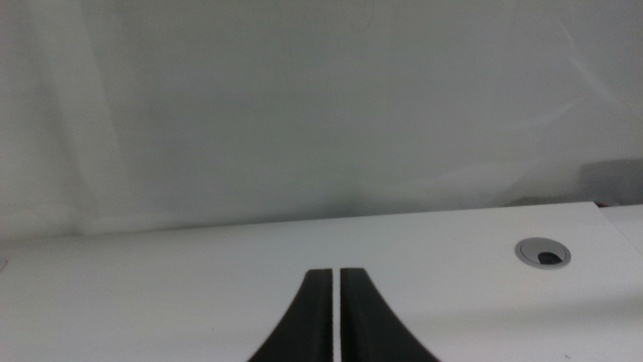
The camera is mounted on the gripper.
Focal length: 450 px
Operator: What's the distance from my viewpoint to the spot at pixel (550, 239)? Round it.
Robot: Looks like 0.53 meters.
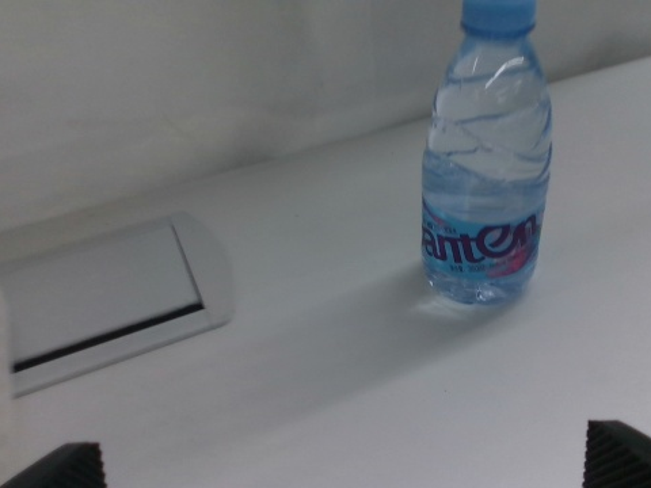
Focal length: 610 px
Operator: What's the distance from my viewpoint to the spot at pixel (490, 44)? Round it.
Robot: Looks like 0.25 meters.
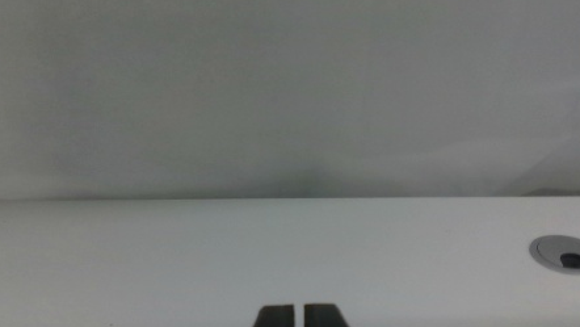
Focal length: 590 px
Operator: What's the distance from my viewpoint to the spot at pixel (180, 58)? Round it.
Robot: Looks like 0.55 meters.
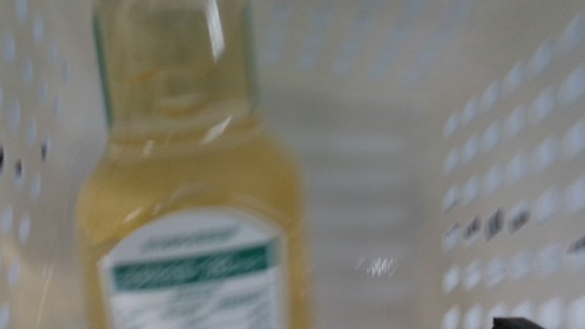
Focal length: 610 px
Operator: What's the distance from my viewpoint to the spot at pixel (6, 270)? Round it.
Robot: Looks like 0.23 meters.
